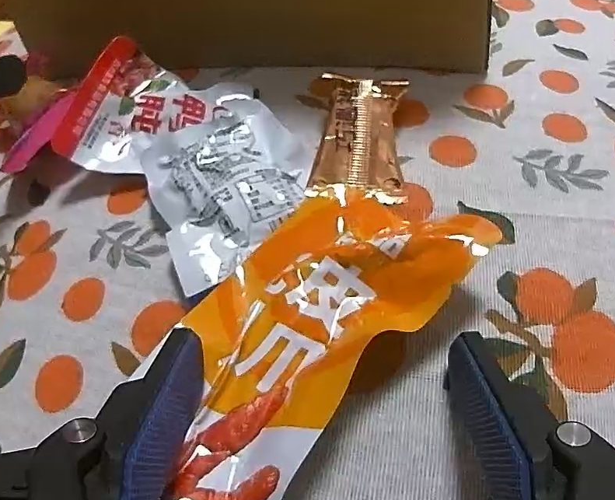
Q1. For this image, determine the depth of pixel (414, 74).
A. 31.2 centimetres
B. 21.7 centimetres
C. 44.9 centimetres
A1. B.

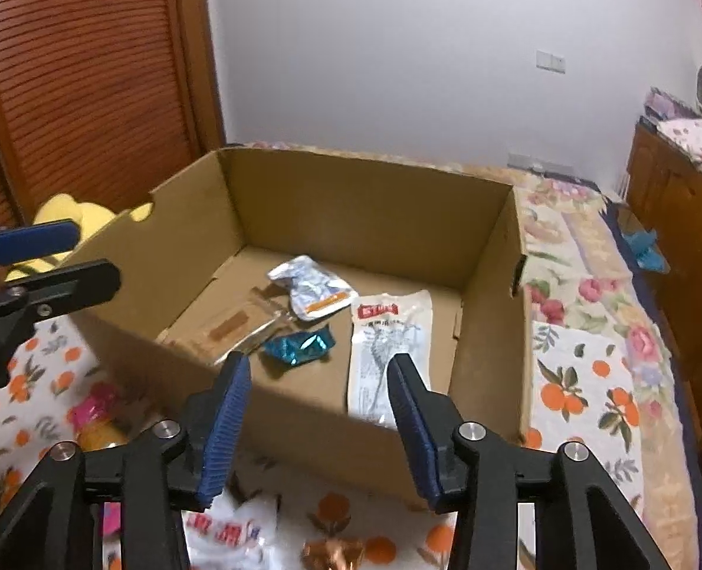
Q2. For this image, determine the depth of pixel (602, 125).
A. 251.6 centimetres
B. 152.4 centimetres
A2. B.

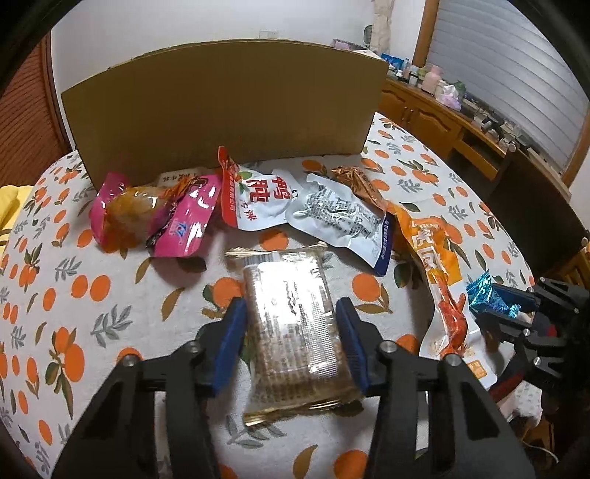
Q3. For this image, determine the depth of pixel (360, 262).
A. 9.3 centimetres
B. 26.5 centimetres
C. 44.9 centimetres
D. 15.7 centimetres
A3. D.

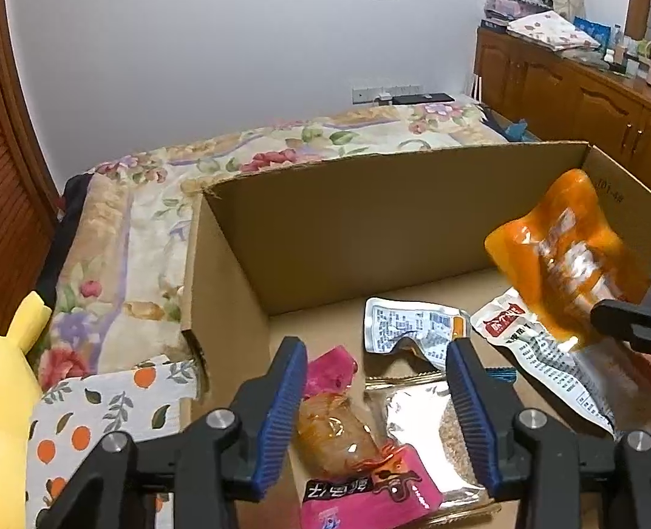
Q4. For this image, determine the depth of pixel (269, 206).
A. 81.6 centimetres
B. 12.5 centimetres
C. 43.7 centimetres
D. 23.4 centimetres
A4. D.

